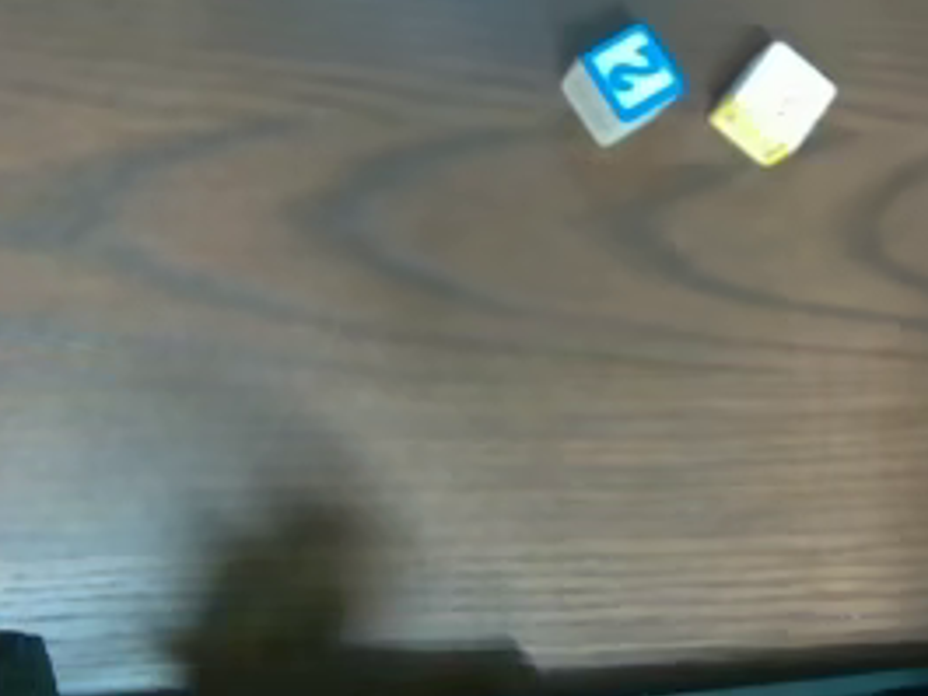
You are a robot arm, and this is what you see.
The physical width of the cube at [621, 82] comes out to 3.8 centimetres.
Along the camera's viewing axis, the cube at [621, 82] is 40.7 centimetres out.
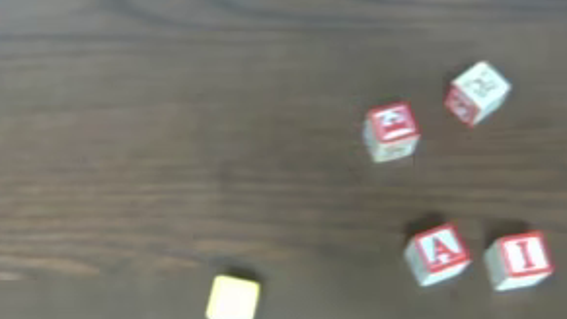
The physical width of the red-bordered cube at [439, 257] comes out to 3.9 centimetres.
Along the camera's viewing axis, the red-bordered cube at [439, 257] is 43.0 centimetres out.
